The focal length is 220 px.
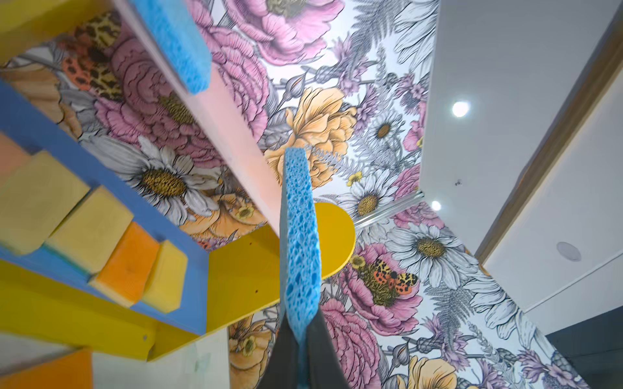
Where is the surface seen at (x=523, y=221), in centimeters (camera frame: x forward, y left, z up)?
(178.0, -178.9, -26.4)

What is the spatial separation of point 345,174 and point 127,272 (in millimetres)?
643

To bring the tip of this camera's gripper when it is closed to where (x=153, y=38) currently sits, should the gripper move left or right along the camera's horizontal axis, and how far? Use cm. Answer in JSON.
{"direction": "left", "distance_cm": 11.1}

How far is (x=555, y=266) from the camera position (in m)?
1.678

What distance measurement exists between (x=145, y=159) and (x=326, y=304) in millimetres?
747

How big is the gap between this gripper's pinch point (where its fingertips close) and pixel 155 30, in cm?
19.7

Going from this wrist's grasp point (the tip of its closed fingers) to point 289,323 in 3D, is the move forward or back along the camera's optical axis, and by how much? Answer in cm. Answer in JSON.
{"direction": "back", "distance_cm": 2.0}

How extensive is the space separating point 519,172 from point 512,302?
1404 millimetres

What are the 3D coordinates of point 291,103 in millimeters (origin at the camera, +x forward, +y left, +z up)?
(566, 31, 202)

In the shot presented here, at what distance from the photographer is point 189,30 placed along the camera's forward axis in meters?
0.203

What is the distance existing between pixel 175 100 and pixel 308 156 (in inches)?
14.63

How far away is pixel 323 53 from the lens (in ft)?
1.694

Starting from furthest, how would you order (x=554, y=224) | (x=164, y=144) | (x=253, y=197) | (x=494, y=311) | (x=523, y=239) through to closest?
1. (x=523, y=239)
2. (x=554, y=224)
3. (x=494, y=311)
4. (x=164, y=144)
5. (x=253, y=197)

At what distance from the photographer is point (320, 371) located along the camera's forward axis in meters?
0.060

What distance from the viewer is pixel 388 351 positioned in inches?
27.81

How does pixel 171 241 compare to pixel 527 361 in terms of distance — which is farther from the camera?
pixel 527 361

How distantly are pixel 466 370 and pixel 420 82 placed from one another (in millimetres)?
797

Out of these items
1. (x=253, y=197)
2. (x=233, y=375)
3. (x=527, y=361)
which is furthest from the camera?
(x=233, y=375)

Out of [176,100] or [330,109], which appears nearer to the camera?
[176,100]

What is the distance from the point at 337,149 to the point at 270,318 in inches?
26.46

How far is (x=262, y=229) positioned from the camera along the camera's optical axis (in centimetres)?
61.4

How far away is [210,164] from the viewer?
599 millimetres

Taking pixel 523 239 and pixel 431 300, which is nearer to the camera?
pixel 431 300

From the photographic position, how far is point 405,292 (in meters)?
0.791

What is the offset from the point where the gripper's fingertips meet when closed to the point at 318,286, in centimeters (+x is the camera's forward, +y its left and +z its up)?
(-1.4, -0.6, 1.7)

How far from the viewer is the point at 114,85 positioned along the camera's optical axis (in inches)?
16.87

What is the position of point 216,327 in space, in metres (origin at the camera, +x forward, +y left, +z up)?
(0.484, 0.193, -0.290)
